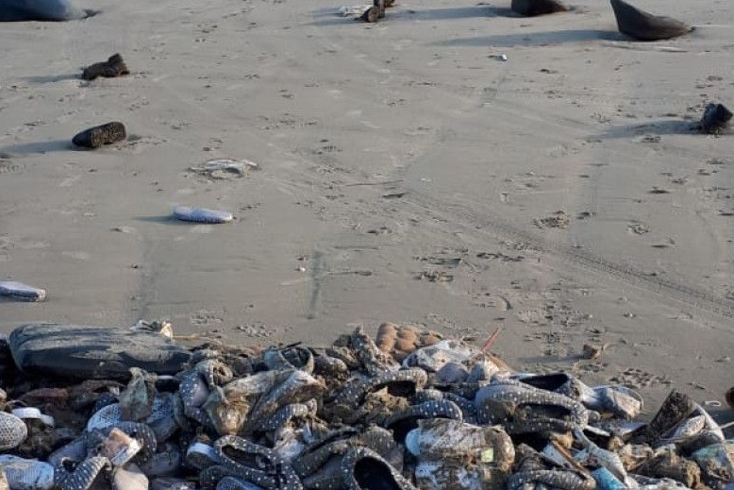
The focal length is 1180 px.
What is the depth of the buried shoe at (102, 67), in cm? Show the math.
Opposite edges: (80, 78), (124, 58)
Physical span across the line of sight ~ 33.2 cm
Span in the image = sqrt((124 - 80)**2 + (78 - 58)**2) = 48 px
Depth = focal length * physical span / span in the image = 1180 * 33.2 / 48 = 816.2 cm
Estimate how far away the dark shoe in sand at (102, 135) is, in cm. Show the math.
Opposite edges: (71, 143), (126, 130)
Physical span across the line of sight ~ 31.8 cm
Span in the image = sqrt((126 - 71)**2 + (143 - 130)**2) = 57 px
Depth = focal length * physical span / span in the image = 1180 * 31.8 / 57 = 658.3 cm
